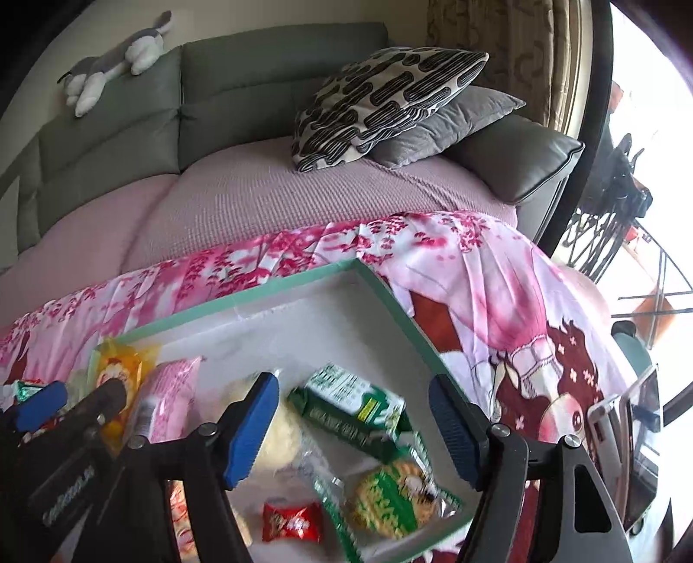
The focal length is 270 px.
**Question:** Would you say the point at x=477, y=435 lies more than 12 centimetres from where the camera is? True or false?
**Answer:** false

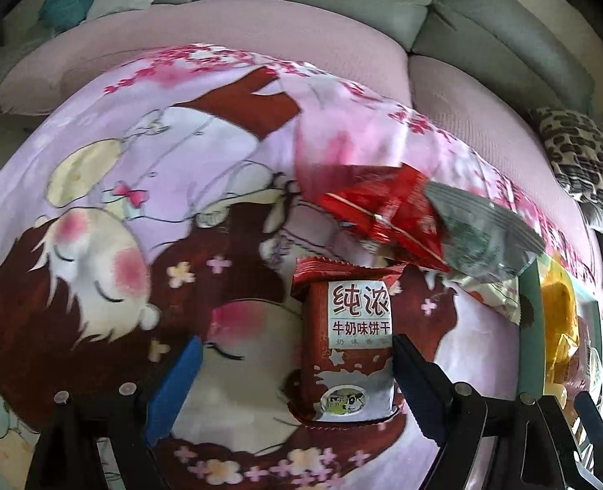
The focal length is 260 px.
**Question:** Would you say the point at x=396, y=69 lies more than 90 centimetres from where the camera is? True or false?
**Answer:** false

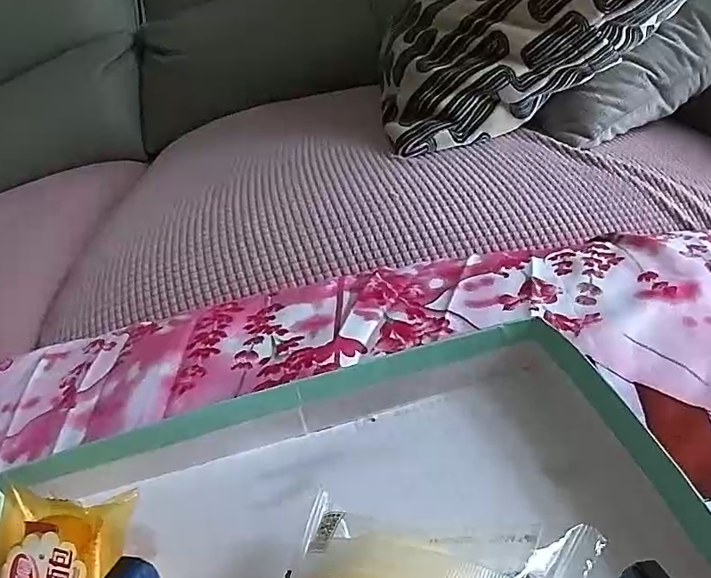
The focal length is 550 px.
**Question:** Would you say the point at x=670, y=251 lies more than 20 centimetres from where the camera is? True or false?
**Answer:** true

